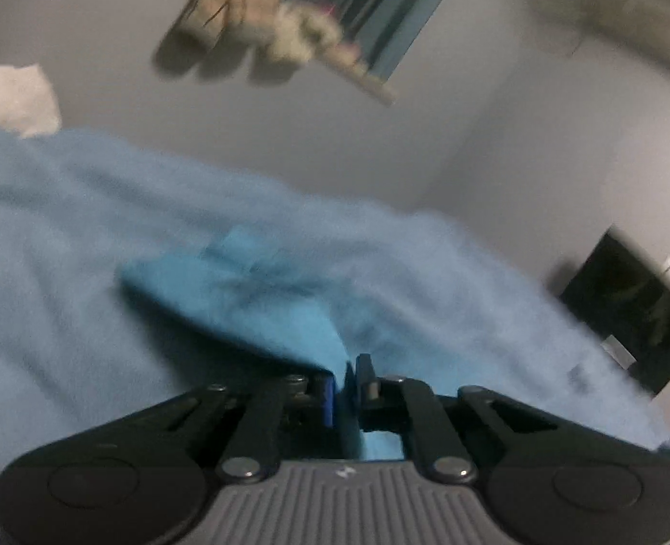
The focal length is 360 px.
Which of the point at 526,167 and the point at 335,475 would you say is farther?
the point at 526,167

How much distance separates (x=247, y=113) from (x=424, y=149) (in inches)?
51.86

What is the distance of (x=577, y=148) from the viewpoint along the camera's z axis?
1811 millimetres

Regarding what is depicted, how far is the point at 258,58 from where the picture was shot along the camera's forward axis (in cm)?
153.1

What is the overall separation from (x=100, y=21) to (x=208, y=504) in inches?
70.72

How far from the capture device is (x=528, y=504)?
0.047m

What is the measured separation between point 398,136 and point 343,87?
1.846 ft

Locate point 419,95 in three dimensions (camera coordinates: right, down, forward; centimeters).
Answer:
(56.8, -119.1, 211.1)

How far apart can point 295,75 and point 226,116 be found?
427mm

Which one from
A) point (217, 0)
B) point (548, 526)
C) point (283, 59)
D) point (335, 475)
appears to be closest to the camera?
point (548, 526)

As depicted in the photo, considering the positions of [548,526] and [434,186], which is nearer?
[548,526]

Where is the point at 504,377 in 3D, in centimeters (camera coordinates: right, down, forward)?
(21.4, 13.3, 39.5)

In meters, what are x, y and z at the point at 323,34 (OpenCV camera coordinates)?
(-0.062, -1.252, 1.558)

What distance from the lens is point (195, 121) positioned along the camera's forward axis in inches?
62.26

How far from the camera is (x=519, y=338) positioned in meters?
0.536

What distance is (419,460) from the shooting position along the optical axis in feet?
0.215

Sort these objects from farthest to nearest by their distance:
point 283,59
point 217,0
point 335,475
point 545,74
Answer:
point 545,74
point 283,59
point 217,0
point 335,475

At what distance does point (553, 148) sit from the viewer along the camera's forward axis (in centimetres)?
192.8

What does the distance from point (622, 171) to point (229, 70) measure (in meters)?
2.346

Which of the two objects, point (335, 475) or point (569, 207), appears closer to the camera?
point (335, 475)

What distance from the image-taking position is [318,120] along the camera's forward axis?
190.4 centimetres

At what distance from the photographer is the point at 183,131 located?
62.15 inches

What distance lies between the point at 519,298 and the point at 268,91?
1584 millimetres
